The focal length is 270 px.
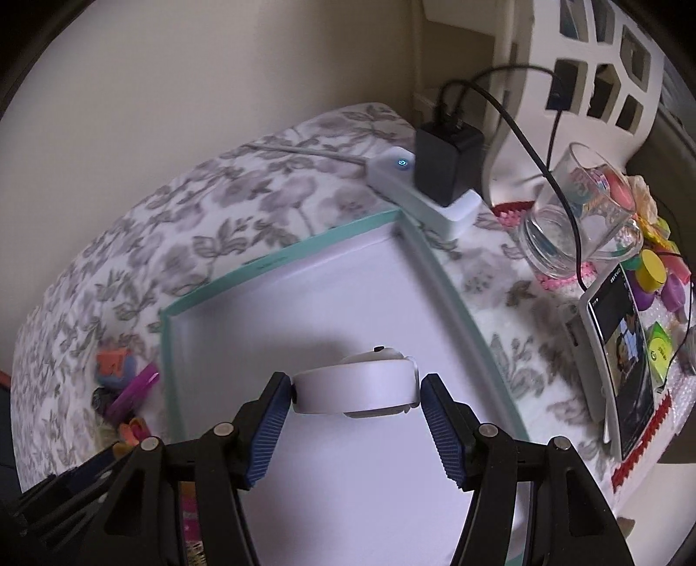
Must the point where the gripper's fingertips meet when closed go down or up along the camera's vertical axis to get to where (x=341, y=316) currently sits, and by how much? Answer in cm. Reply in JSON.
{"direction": "up", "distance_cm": 2.9}

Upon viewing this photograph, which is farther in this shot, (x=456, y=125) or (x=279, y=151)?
(x=279, y=151)

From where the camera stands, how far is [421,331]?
19.5 cm

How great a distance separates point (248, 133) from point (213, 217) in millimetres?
188

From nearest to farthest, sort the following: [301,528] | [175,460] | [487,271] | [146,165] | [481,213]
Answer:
[175,460] → [301,528] → [487,271] → [481,213] → [146,165]

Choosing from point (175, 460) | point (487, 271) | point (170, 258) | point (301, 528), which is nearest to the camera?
point (175, 460)

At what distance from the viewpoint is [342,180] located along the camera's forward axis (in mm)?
275

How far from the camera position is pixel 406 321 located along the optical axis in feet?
0.654

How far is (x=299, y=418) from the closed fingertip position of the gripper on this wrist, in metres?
0.076

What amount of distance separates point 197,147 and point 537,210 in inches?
19.20

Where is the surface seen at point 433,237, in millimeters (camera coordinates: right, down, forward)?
(74, -64, 231)

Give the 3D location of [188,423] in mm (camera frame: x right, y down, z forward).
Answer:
(-135, 95, 174)

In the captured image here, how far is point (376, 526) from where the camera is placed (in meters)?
0.139

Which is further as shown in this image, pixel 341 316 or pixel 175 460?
pixel 341 316

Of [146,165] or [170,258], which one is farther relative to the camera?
[146,165]

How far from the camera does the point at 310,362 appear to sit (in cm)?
19.5

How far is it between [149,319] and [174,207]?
0.179m

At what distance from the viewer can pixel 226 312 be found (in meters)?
0.221

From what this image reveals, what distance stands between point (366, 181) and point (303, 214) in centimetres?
7.8

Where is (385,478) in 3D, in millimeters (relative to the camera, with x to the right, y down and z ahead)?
(22, 116, 154)

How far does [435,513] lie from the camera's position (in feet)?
0.451

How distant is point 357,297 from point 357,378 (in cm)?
11.6

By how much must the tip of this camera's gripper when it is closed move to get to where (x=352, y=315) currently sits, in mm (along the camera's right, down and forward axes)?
(-1, -29, 77)

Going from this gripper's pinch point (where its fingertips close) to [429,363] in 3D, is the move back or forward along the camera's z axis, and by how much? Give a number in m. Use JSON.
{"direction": "forward", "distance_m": 0.055}

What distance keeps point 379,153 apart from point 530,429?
0.333 metres

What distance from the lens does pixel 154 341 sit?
22.3 cm

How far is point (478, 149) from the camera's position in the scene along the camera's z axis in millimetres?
161
